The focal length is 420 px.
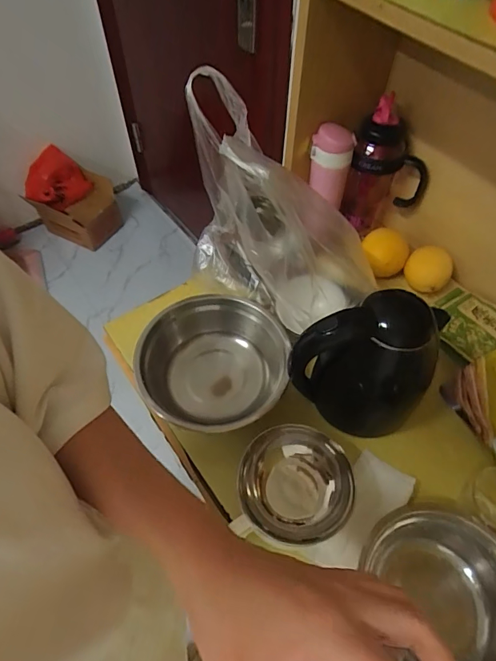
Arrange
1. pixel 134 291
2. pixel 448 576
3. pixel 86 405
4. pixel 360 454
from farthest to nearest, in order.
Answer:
pixel 134 291 → pixel 360 454 → pixel 448 576 → pixel 86 405

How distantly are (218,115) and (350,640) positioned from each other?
0.659 meters

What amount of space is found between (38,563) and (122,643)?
0.099 metres

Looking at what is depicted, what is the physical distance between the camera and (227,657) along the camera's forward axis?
218 millimetres

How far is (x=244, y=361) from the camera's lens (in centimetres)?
72.2

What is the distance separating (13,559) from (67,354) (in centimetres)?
13.4

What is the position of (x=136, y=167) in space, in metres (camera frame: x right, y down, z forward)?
(-0.620, -0.910, 2.356)

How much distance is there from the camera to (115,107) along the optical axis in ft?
6.946

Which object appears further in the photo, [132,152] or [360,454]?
[132,152]

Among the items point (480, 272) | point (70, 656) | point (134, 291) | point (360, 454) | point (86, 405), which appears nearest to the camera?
point (70, 656)

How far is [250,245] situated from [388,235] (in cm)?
34.2

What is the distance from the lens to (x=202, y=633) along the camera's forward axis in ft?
0.741

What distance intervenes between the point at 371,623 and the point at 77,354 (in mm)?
254

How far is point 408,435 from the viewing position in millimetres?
655

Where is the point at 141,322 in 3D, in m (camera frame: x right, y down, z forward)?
(-0.182, -0.014, 0.720)

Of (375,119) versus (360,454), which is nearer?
(360,454)

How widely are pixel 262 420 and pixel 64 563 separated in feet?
1.400

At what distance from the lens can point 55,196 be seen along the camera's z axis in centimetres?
187.7

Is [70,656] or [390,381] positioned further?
[390,381]

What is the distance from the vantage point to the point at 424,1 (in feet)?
1.665

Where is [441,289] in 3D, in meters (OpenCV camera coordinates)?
(0.357, -0.075, 0.780)

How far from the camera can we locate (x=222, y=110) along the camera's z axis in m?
0.628

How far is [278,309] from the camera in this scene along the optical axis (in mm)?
677
